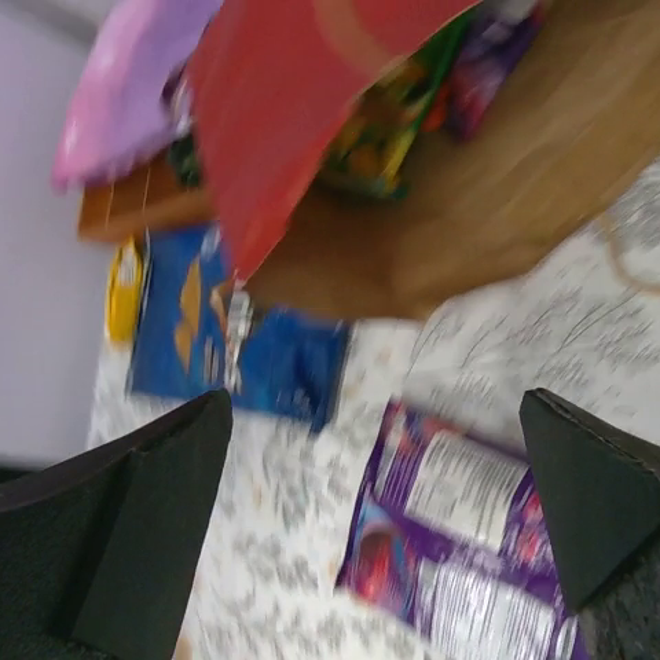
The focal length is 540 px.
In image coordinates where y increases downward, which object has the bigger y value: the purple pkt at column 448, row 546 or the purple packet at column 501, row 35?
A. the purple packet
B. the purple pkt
B.
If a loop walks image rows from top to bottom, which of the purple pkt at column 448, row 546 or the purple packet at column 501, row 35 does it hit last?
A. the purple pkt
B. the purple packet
A.
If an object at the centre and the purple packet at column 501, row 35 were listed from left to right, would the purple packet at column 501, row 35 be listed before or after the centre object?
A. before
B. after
B.
